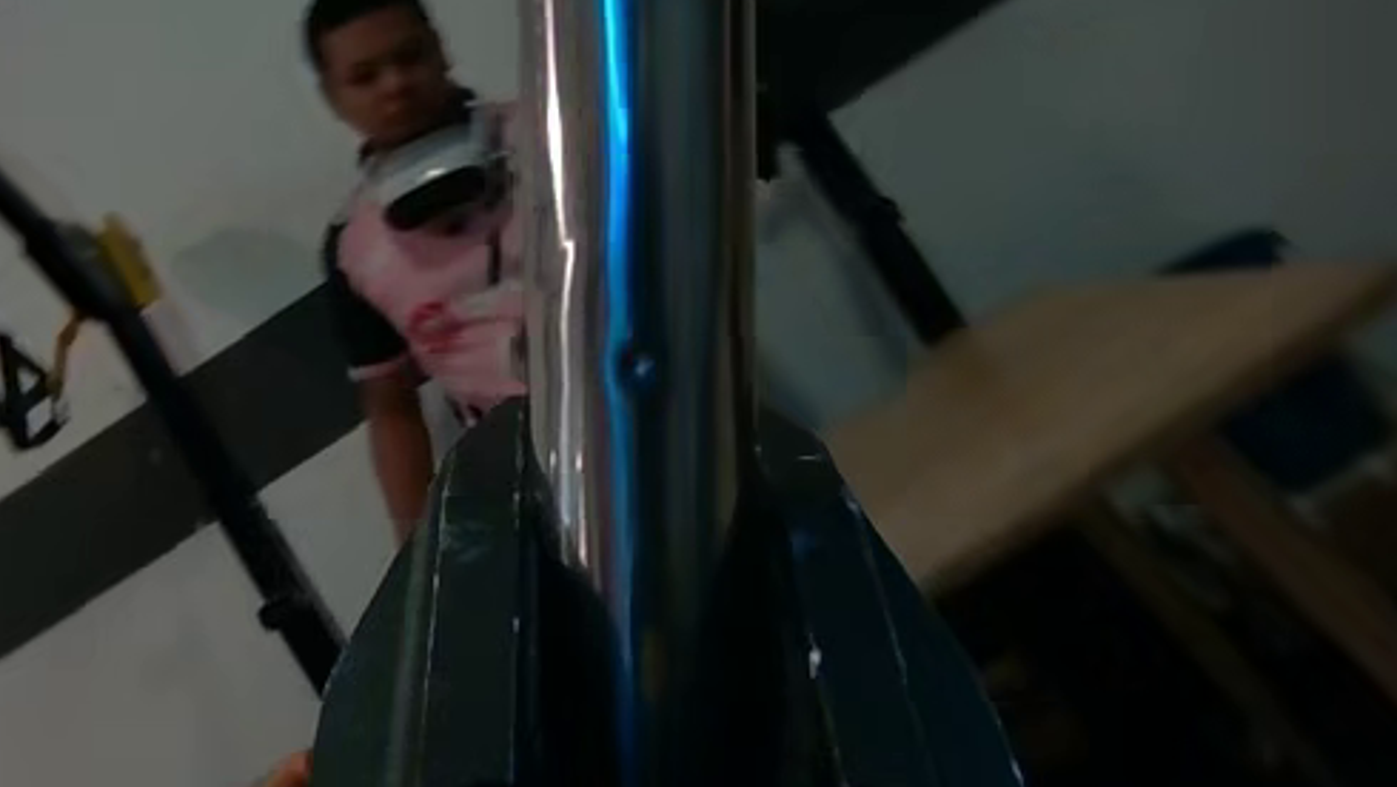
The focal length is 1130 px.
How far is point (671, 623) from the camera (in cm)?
7.6
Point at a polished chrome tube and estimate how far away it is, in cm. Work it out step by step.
Pixel: (640, 163)
Edges: (529, 297), (752, 295)
Size in the image = √((752 - 529)² + (297 - 295)²) = 223 px
True size ≈ 1.7 cm
Distance from the camera = focal length · true size / size in the image = 1130 · 1.7 / 223 = 8.6 cm
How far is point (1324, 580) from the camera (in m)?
0.734
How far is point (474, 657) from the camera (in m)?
0.066
